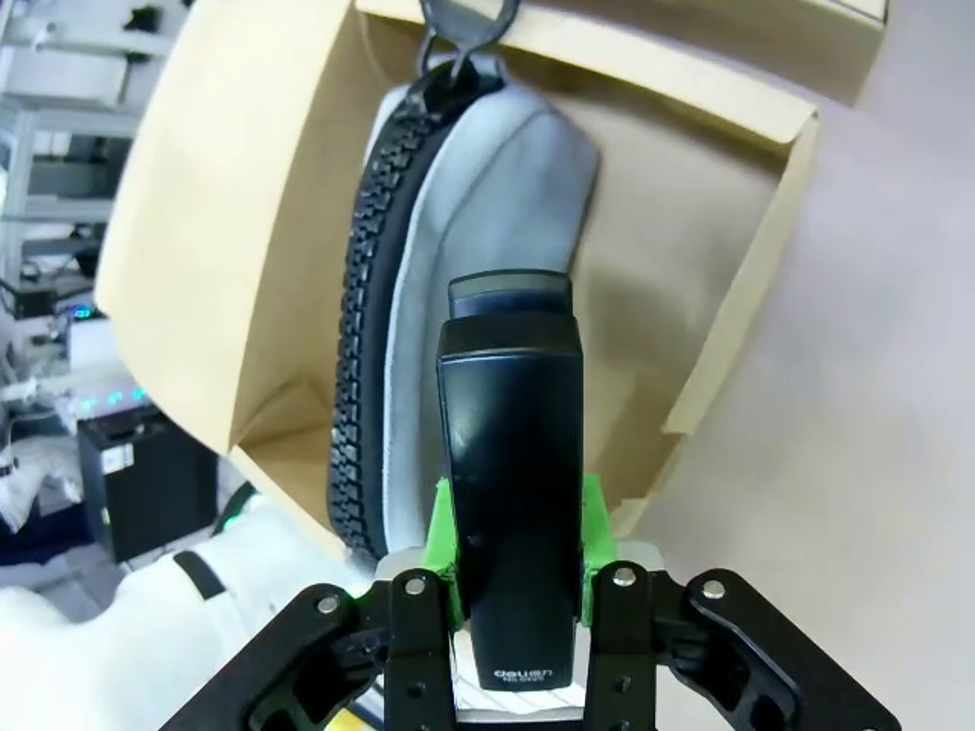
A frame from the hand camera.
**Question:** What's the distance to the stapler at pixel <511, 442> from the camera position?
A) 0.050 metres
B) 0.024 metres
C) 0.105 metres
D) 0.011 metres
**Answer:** C

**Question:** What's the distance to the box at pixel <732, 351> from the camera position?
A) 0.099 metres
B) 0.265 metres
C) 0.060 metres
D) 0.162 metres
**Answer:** D

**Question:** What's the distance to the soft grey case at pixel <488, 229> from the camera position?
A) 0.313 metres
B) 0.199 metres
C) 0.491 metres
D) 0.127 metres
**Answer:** B

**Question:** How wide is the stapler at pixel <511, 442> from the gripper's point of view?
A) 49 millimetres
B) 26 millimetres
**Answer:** B

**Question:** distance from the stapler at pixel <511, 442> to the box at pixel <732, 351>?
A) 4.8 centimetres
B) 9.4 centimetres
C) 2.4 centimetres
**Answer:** B

